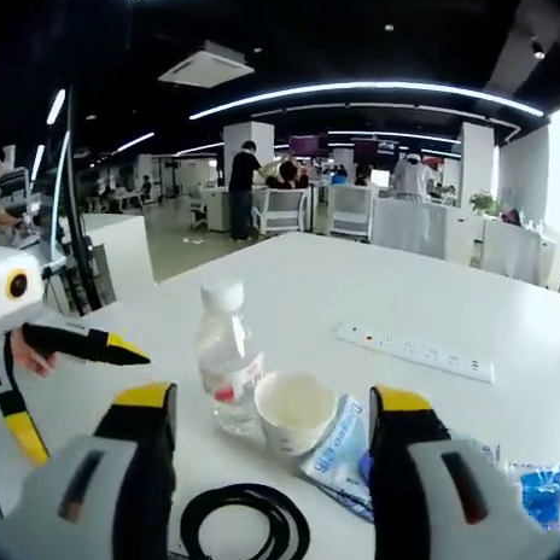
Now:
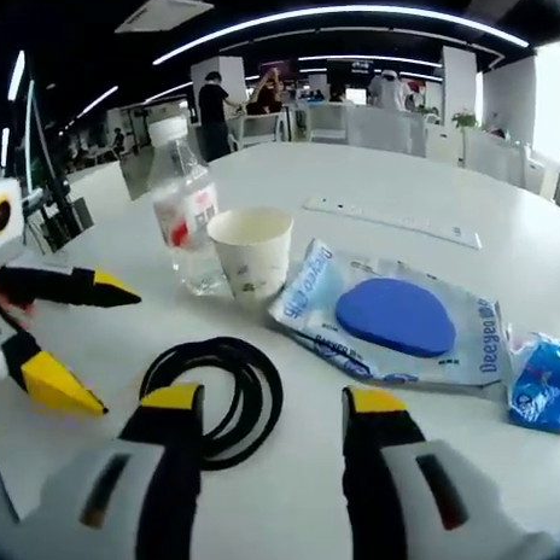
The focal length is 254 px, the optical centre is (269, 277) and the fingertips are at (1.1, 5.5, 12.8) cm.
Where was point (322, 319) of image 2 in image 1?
[347, 473]
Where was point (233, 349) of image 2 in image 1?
[265, 496]
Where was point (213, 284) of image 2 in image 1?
[245, 424]
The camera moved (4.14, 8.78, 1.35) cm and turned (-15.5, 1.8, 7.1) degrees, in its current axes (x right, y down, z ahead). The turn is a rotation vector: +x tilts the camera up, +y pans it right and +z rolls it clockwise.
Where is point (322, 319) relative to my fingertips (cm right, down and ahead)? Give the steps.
Same point in image 1: (347, 473)
Lens distortion: too large to triangulate
Depth ≈ 21.2 cm
Right of the camera ≈ 4.6 cm
Down from the camera ≈ 3.6 cm
Offset = (right, down, depth) - fingertips = (4.6, 3.6, 21.2) - (1.1, 5.5, 12.8) = (3.5, -1.9, 8.4) cm
Between the fingers? no
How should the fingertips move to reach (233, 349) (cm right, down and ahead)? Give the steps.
Same point in image 1: (265, 496)
Lens distortion: too large to triangulate
Depth ≈ 19.8 cm
Right of the camera ≈ -2.9 cm
Down from the camera ≈ 5.8 cm
Offset = (right, down, depth) - fingertips = (-2.9, 5.8, 19.8) - (1.1, 5.5, 12.8) = (-4.0, 0.3, 7.0) cm
Between the fingers? no
